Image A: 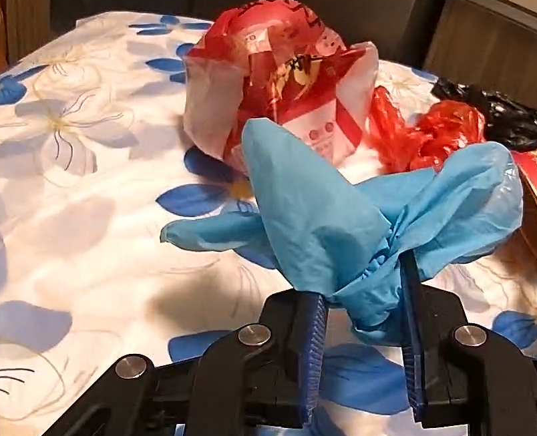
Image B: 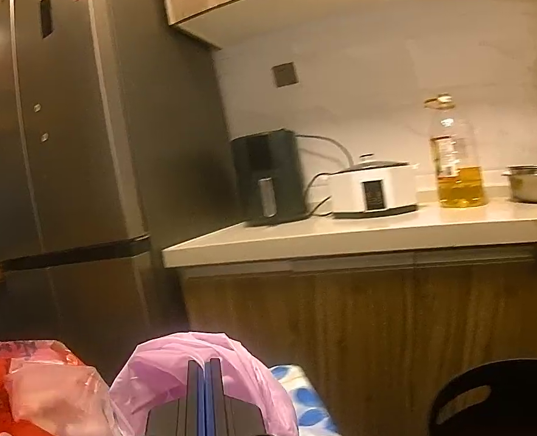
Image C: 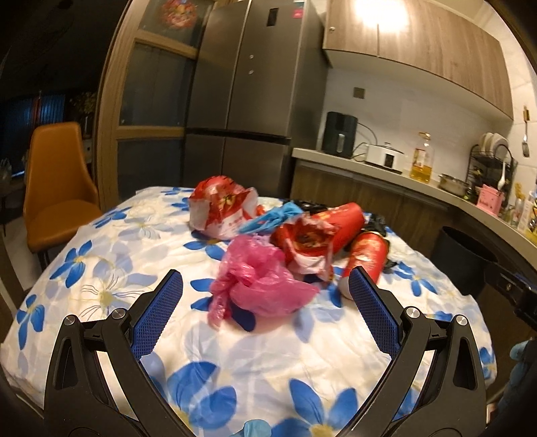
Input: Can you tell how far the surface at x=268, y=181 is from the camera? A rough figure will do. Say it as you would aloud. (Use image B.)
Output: One thousand one hundred sixty-eight millimetres.
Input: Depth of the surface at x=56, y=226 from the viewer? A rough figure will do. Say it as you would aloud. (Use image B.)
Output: Nine hundred fifty-eight millimetres.
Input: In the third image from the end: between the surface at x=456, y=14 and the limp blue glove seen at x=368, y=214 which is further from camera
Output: The surface at x=456, y=14.
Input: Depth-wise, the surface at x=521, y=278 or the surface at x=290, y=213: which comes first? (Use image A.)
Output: The surface at x=290, y=213.
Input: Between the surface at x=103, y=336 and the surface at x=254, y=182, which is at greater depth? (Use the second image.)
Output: The surface at x=254, y=182.
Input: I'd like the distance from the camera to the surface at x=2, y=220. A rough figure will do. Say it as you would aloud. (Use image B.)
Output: One thousand seventy millimetres.
